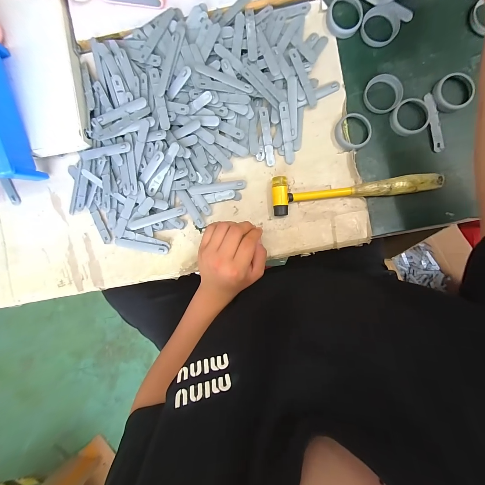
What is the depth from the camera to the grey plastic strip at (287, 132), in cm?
37.2
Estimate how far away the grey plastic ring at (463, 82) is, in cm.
35.9
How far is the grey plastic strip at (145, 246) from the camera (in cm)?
38.8
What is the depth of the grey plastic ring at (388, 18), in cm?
36.7
